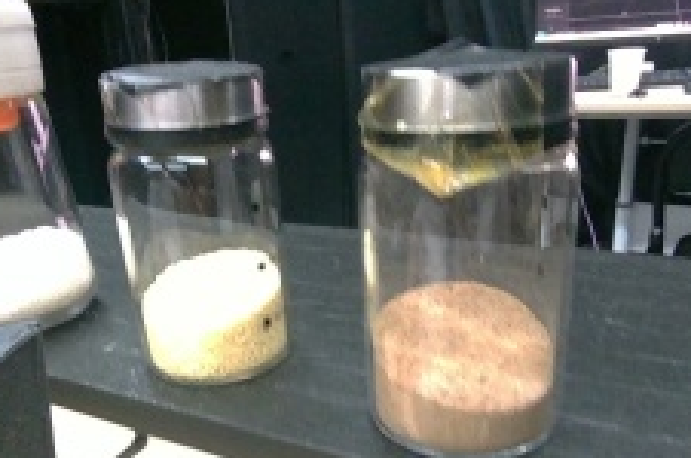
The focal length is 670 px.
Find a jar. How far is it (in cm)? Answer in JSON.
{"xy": [469, 172], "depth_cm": 15.3}
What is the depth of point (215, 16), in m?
1.71
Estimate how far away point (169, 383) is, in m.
0.25
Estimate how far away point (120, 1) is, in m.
1.48
